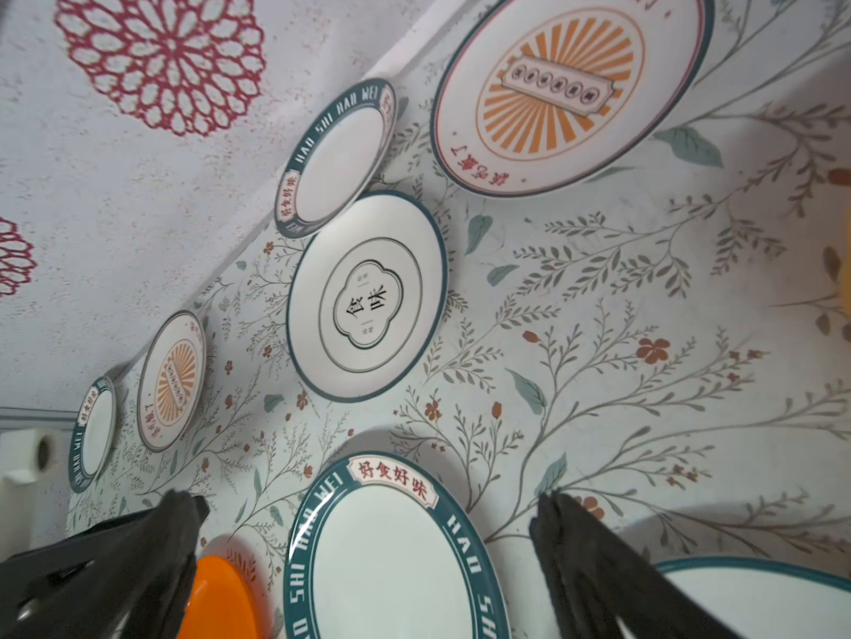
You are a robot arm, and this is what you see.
lateral and vertical TCP move to the teal-rimmed white plate @ column 343, row 145: Left: 2.9 cm; up: 6.3 cm
Euclidean distance to the orange plate @ column 219, row 608 from fingertips: 35.5 cm
fingers to the teal-rimmed white plate @ column 343, row 145 forward along the gripper's axis: 37.4 cm
